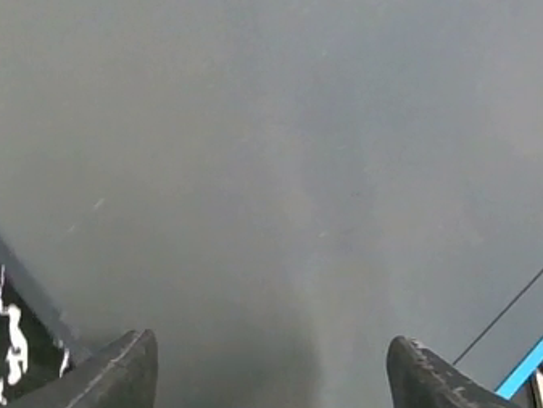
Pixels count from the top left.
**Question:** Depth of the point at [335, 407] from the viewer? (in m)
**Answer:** Roughly 0.169m from the viewpoint.

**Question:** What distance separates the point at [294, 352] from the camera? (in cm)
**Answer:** 17.1cm, roughly.

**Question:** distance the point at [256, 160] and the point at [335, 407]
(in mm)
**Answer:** Somewhere around 75mm.

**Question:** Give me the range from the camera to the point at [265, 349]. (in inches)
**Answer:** Estimated at 6.7in.

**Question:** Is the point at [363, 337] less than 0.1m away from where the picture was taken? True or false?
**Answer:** False

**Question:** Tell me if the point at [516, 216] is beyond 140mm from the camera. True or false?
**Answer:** True

